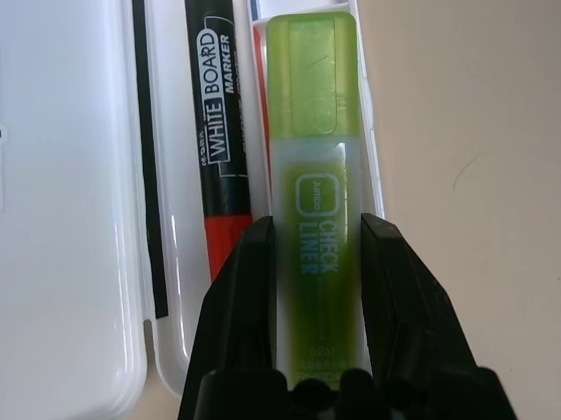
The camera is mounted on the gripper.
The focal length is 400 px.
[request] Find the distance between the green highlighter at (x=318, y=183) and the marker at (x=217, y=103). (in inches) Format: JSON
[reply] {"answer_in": 2.4}
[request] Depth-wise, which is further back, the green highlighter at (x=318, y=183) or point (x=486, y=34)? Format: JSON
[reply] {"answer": "point (x=486, y=34)"}
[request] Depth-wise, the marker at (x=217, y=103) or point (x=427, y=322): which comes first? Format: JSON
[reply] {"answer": "point (x=427, y=322)"}
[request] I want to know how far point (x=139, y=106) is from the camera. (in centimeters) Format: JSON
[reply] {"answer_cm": 15.9}
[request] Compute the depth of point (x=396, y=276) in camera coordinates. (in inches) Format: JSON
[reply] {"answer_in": 3.4}
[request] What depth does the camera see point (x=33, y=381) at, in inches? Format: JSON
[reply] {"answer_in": 4.6}
